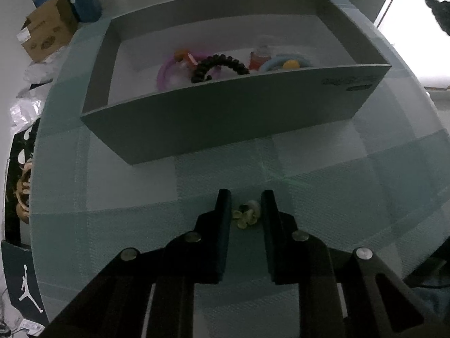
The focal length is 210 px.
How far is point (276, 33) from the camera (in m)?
0.17
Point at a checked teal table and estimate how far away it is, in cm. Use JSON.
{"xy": [398, 172], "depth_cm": 13.9}
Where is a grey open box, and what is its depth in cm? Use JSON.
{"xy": [231, 114], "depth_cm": 11.2}
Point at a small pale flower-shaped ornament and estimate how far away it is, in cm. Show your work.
Pixel: (247, 214)
Edges: (242, 204), (253, 224)
Size in the image = √((253 − 242)² + (224 − 204)²) = 23 px
Physical size ≈ 1.4 cm
Depth = focal length × physical size / size in the image = 210 × 1.4 / 23 = 12.8 cm
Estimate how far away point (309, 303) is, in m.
0.05
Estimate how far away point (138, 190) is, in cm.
12.5
